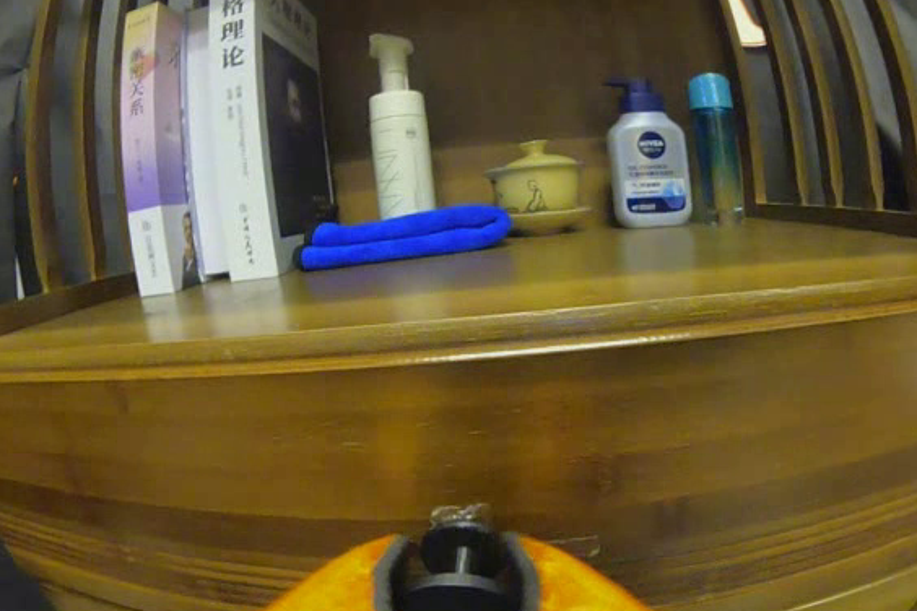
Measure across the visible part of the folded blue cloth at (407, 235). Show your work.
True span ≈ 13.5 cm
Edges: (301, 249), (511, 222)
Apparent span = √((511 − 301)² + (249 − 222)²) = 212 px
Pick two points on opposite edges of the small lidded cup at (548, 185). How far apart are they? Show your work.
True span ≈ 6.5 cm
Edges: (495, 193), (579, 181)
Apparent span = √((579 − 495)² + (193 − 181)²) = 85 px
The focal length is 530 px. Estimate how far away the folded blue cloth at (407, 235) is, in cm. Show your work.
Depth = focal length × true span / apparent span = 530 × 13.5 / 212 = 33.8 cm
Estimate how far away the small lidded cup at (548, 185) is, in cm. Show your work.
Depth = focal length × true span / apparent span = 530 × 6.5 / 85 = 40.5 cm
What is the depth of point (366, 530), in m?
0.157
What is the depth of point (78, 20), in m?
0.247
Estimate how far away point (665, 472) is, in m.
0.146
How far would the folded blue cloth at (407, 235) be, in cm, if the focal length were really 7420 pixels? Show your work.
Depth = focal length × true span / apparent span = 7420 × 13.5 / 212 = 472.5 cm
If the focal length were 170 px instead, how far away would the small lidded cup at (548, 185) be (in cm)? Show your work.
Depth = focal length × true span / apparent span = 170 × 6.5 / 85 = 13.0 cm
